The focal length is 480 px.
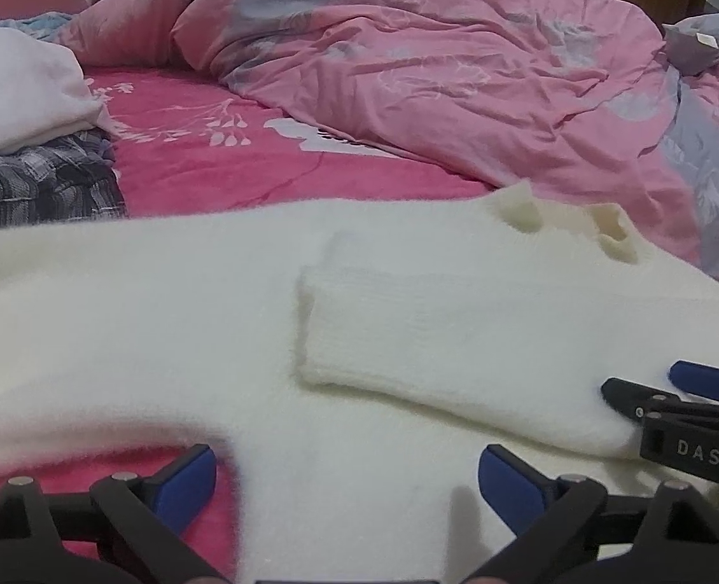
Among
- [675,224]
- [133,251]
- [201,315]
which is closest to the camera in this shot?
[201,315]

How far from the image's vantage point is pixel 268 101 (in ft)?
1.92

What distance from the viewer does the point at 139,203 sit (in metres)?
0.32

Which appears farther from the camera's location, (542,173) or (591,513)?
(542,173)

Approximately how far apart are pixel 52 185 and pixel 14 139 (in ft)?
0.15

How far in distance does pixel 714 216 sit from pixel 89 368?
1.801 feet

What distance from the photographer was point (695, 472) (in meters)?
0.14

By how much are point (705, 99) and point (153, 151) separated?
0.74 m

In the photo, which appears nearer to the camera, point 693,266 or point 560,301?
point 560,301

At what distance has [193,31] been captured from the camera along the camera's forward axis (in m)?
0.66

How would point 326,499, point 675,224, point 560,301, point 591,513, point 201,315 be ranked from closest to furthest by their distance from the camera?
1. point 591,513
2. point 326,499
3. point 201,315
4. point 560,301
5. point 675,224

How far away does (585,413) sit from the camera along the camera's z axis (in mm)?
199

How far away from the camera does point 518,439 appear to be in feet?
0.61

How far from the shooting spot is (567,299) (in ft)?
0.90

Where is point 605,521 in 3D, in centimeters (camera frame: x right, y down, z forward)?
(5.1, 4.6, 8.0)

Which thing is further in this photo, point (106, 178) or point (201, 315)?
point (106, 178)

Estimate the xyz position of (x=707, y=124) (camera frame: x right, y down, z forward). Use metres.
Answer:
(0.457, -0.235, 0.474)

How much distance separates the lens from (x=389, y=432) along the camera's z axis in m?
0.17

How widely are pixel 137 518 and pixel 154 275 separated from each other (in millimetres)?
169

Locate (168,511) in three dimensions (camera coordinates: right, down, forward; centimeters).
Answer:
(-4.7, 5.3, 10.1)

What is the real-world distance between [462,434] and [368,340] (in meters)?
0.05

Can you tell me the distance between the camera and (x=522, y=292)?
259mm

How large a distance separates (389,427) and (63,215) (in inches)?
8.71
